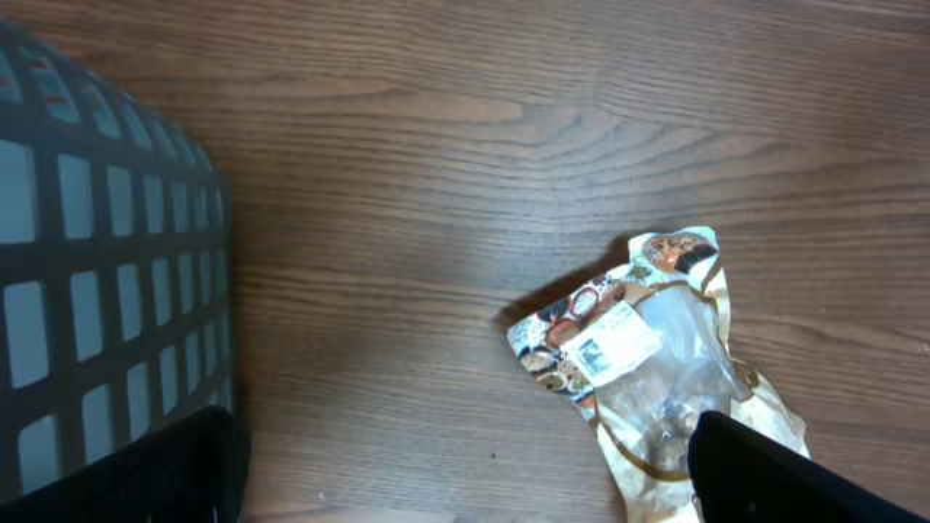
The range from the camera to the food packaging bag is 11 inches.
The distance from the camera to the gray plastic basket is 6 inches.
